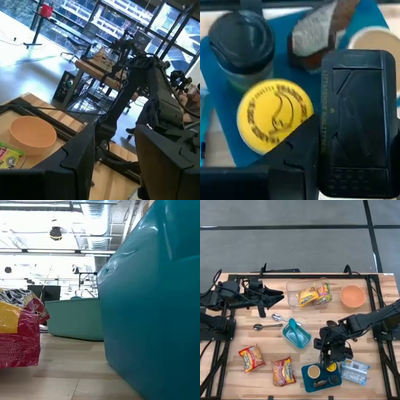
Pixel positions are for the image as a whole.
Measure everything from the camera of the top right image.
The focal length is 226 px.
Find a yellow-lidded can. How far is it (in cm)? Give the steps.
Location: (276, 114)
Edges: (241, 136), (299, 86)
Apparent size = sqrt((299 - 241)**2 + (136 - 86)**2) = 77 px
True size ~ 4.7 cm
Depth = focal length * true size / apparent size = 226 * 4.7 / 77 = 13.8 cm
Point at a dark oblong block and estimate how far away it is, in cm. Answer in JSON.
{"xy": [357, 118], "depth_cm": 8.3}
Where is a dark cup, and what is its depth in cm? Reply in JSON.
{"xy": [241, 41], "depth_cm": 15.3}
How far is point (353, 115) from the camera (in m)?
0.084
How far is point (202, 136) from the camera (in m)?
0.210
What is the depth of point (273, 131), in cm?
13.9
